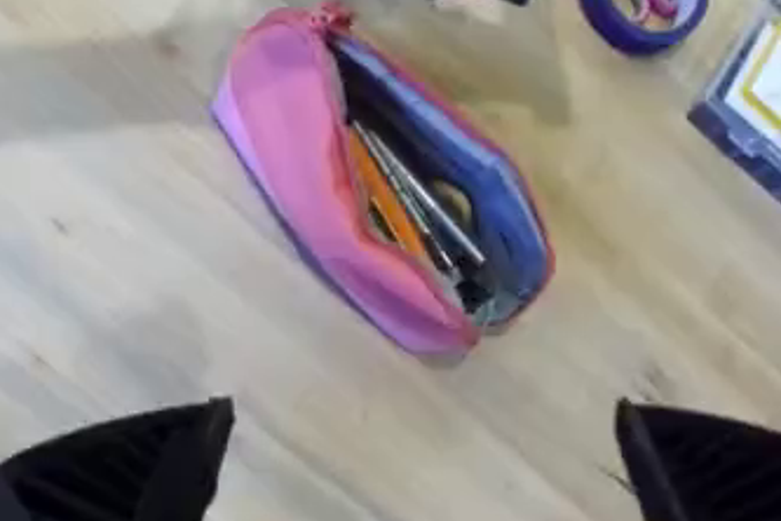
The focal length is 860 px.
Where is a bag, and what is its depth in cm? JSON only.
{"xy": [320, 106], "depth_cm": 45.3}
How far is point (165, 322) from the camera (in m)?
0.486
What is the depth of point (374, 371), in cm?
52.2
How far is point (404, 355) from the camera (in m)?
0.531
